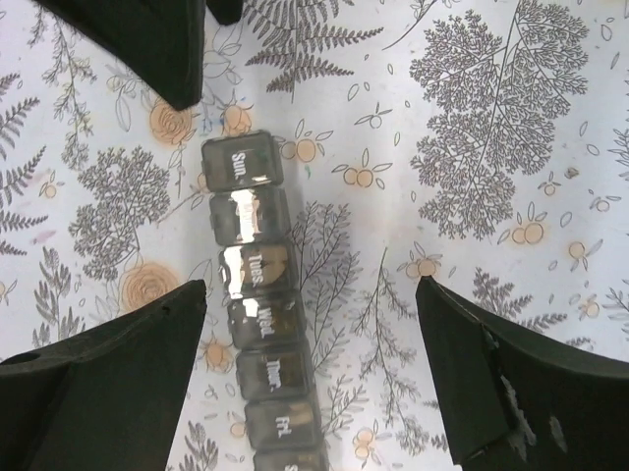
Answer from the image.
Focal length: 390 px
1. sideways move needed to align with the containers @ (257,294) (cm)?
2.8 centimeters left, roughly.
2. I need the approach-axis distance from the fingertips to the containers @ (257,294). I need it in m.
Roughly 0.027 meters.
